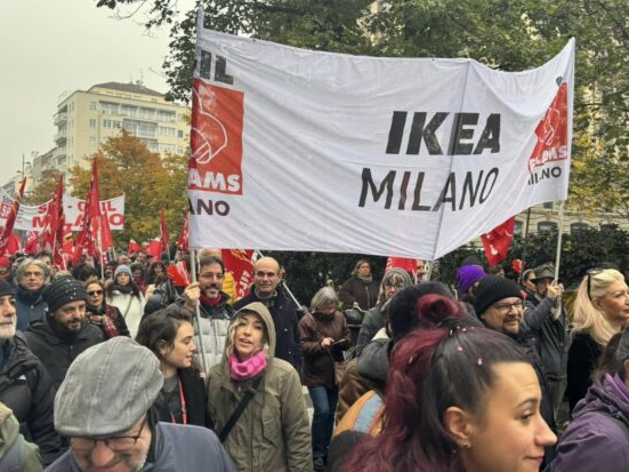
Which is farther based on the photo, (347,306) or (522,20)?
(522,20)

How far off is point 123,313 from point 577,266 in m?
8.04

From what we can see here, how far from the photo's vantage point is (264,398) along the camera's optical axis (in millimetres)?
3738

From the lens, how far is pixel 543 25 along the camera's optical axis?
14893 mm

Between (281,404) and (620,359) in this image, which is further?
(281,404)

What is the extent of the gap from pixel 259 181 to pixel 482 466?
9.63 ft

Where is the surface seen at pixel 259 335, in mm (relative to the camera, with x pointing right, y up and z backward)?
(-303, -551, -3817)

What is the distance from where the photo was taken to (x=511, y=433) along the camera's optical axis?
158 centimetres

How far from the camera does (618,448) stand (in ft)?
7.18

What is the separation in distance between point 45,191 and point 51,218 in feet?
152

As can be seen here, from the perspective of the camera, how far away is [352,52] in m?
13.6

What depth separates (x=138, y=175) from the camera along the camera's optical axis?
4465 centimetres

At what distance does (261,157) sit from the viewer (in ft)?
14.1

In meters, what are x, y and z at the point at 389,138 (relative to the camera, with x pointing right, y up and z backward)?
(0.49, 0.64, -4.45)

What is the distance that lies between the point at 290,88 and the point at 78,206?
17522 millimetres

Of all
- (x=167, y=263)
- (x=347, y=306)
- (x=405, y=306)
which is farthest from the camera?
(x=167, y=263)

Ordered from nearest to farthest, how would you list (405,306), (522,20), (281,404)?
(405,306) < (281,404) < (522,20)

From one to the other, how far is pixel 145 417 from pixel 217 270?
3301 millimetres

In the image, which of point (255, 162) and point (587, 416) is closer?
point (587, 416)

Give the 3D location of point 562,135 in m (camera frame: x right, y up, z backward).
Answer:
(1.98, 0.80, -5.40)

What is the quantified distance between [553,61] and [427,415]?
14.8 ft

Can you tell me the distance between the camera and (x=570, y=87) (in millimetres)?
5492

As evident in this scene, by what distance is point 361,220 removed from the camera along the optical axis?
4.41m
